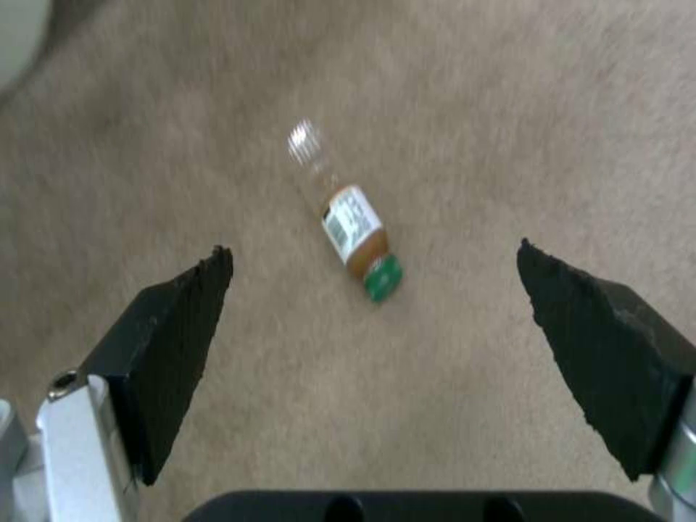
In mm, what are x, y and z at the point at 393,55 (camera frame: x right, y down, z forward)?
(51, -180, 423)

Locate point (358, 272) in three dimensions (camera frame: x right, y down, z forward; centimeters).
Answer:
(0.8, 1.2, 35.7)

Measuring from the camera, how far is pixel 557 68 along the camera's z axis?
0.385 m

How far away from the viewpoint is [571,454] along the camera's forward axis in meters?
0.315

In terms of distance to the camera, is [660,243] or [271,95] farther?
[271,95]

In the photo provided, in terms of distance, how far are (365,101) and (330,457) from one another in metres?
0.300

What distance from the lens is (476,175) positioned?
14.90 inches

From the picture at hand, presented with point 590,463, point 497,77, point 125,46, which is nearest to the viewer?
point 590,463

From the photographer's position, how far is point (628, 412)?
0.262 ft

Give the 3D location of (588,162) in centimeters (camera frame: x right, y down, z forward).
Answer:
(24.2, -7.1, 36.0)

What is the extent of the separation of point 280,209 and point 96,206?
0.259m

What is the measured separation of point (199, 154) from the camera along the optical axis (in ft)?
1.469

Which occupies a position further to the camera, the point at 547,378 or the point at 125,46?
the point at 125,46

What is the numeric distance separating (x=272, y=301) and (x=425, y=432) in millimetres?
191

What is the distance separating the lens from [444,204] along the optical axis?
14.92 inches

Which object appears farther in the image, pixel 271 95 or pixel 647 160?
pixel 271 95

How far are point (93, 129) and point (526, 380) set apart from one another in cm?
58.7

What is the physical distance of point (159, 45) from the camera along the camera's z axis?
48.9cm

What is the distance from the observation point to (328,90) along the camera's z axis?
43.1 cm

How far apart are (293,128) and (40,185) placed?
367mm

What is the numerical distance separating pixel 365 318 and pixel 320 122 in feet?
0.605

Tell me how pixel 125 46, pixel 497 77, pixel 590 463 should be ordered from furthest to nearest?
pixel 125 46, pixel 497 77, pixel 590 463

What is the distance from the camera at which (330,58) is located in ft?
1.437
